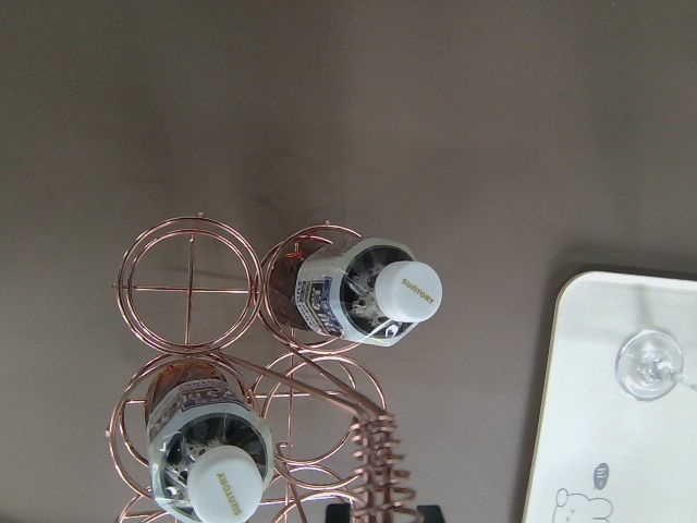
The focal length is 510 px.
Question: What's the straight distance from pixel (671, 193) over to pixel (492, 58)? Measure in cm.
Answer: 21.4 centimeters

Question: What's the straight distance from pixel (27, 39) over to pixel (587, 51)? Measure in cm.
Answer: 48.0 centimeters

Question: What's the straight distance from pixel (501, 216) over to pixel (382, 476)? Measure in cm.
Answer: 35.8 centimeters

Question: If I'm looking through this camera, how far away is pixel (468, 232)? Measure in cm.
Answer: 46.3 centimeters

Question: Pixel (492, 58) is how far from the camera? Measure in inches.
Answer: 17.7 inches

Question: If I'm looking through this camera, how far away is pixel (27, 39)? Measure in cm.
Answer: 41.0 centimeters

